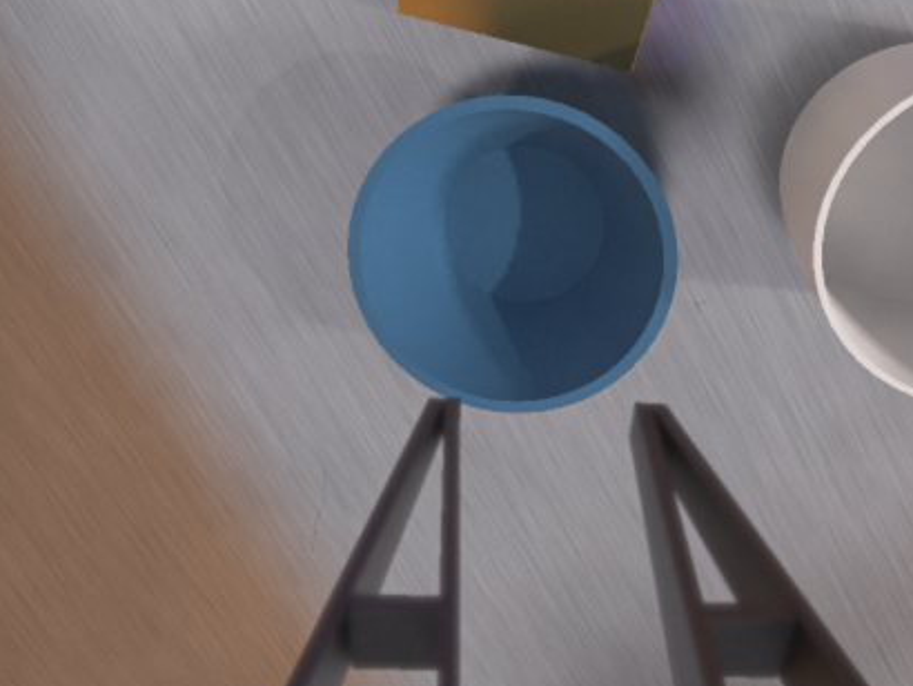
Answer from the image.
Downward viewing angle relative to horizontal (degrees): 66
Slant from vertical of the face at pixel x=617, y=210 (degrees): 25
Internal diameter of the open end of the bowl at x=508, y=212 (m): 0.081
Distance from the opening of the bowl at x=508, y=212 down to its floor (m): 0.037
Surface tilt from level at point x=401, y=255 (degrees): 66
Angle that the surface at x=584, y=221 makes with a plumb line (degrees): 90
